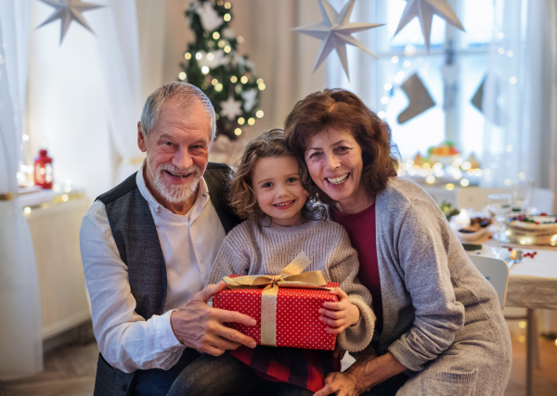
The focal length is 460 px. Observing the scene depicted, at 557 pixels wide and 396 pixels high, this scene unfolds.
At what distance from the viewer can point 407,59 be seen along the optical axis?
14.4 ft

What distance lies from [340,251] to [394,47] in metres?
3.50

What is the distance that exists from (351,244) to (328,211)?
163 millimetres

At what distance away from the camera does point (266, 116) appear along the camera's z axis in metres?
4.66

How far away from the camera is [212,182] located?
1770 millimetres

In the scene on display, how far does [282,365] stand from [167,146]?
78 centimetres

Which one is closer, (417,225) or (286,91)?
(417,225)

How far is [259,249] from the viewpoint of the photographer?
5.01 feet

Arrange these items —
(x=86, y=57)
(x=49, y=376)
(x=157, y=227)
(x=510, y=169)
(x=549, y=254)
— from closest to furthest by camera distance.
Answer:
(x=157, y=227), (x=549, y=254), (x=49, y=376), (x=86, y=57), (x=510, y=169)

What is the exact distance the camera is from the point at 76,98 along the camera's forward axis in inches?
134

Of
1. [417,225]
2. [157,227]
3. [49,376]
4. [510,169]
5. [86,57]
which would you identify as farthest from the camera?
[510,169]

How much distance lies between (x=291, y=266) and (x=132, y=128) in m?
2.52

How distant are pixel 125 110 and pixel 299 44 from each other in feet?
6.17

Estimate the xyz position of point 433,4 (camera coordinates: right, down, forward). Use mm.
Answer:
(653, -820, 1937)

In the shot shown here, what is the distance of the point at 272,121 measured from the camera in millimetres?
4656

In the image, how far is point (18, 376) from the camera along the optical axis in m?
2.58

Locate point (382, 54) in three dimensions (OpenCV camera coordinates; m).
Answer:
(0.99, -1.37, 4.36)

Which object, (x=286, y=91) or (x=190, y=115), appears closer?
(x=190, y=115)

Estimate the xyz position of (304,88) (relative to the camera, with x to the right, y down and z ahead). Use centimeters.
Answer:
(26, -106, 445)

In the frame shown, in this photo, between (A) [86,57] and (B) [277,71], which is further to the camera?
(B) [277,71]

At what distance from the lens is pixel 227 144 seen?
13.1ft

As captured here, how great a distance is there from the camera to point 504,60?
3971 mm

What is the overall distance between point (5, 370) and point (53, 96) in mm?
1917
